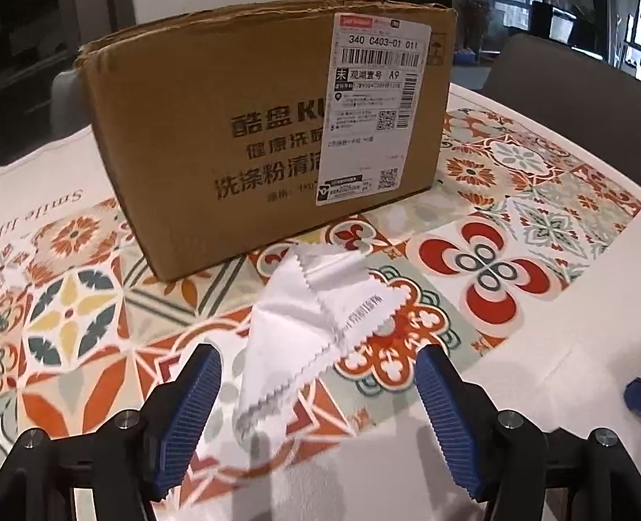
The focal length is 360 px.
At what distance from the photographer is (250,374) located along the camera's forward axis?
168 millimetres

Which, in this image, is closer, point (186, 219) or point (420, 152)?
point (186, 219)

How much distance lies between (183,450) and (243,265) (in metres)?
0.16

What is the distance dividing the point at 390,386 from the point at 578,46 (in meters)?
4.65

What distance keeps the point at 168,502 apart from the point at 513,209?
1.034ft

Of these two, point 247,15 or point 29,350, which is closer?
point 247,15

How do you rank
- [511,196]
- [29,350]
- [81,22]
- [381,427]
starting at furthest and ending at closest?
[81,22]
[511,196]
[29,350]
[381,427]

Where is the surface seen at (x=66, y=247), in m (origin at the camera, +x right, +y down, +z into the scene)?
(-0.217, -0.011, 0.247)

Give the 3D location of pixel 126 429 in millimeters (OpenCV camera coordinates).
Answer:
(-47, 41, 69)

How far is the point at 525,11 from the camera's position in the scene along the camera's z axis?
7.734 ft

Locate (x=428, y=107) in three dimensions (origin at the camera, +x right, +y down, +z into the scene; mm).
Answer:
(76, -107, 225)

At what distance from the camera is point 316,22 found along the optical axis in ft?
0.49

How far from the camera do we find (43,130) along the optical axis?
89.54 inches

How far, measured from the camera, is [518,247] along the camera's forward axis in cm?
23.5

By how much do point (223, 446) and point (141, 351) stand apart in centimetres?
7.5

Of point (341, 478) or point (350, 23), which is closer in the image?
point (341, 478)

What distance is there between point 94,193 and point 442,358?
35.0 cm

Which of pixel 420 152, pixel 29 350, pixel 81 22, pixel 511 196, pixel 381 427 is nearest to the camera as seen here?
pixel 381 427

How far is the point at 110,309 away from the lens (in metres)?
0.20

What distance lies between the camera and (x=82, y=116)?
1.568 feet

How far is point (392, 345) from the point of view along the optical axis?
18.1 cm

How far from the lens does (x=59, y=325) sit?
0.19m

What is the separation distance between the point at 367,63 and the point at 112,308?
21.7cm
